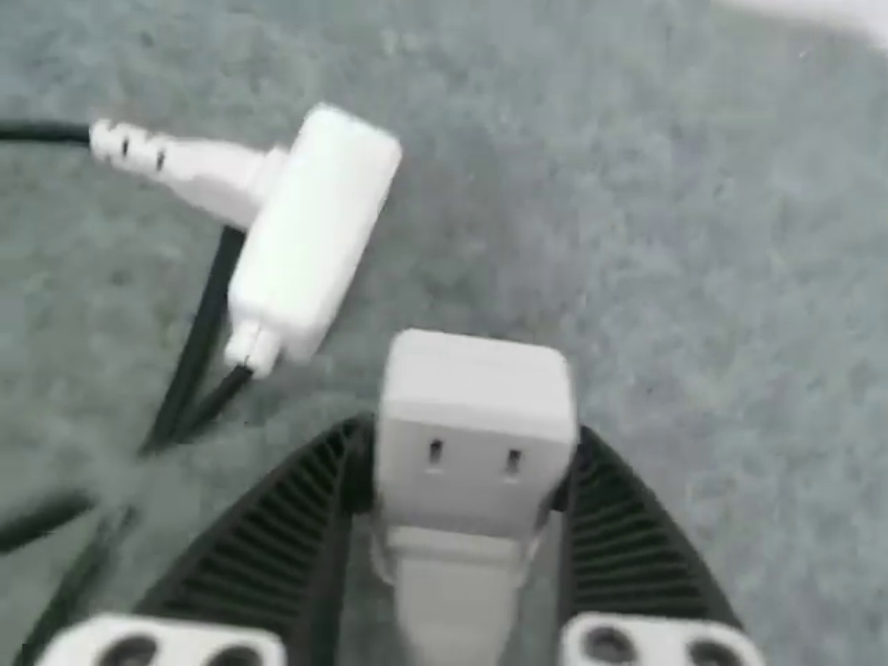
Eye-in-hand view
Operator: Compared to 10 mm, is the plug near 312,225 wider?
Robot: Yes
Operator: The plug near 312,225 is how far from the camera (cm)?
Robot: 12.8 cm
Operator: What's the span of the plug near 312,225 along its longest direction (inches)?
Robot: 2.3 in
